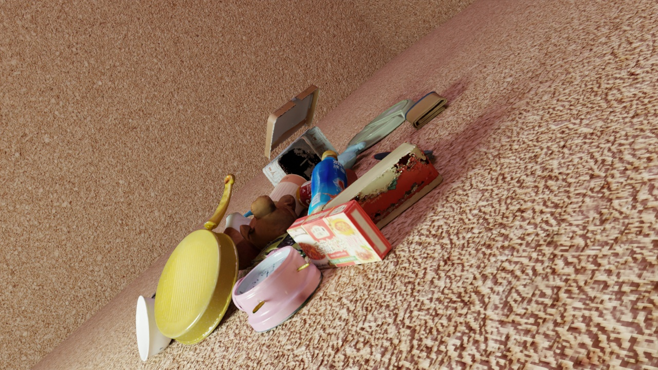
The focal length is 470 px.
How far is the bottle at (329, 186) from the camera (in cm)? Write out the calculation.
Opposite edges: (326, 150), (320, 210)
Physical size parallel to the image plane: about 10.4 cm
Size in pixels = sqrt((326 - 320)^2 + (210 - 150)^2) = 60 px
Distance from the camera = focal length * physical size / size in pixels = 470 * 10.4 / 60 = 81.5 cm
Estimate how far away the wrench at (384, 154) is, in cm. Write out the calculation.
Opposite edges: (373, 155), (433, 154)
Physical size parallel to the image plane: about 10.8 cm
Size in pixels = sqrt((433 - 373)^2 + (155 - 154)^2) = 60 px
Distance from the camera = focal length * physical size / size in pixels = 470 * 10.8 / 60 = 84.6 cm
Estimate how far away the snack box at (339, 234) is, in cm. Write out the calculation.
Opposite edges: (287, 230), (391, 248)
Physical size parallel to the image plane: about 13.5 cm
Size in pixels = sqrt((391 - 287)^2 + (248 - 230)^2) = 106 px
Distance from the camera = focal length * physical size / size in pixels = 470 * 13.5 / 106 = 59.9 cm
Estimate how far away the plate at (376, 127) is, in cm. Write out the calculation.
Opposite edges: (348, 147), (409, 99)
Physical size parallel to the image plane: about 20.8 cm
Size in pixels = sqrt((409 - 348)^2 + (147 - 99)^2) = 78 px
Distance from the camera = focal length * physical size / size in pixels = 470 * 20.8 / 78 = 125.3 cm
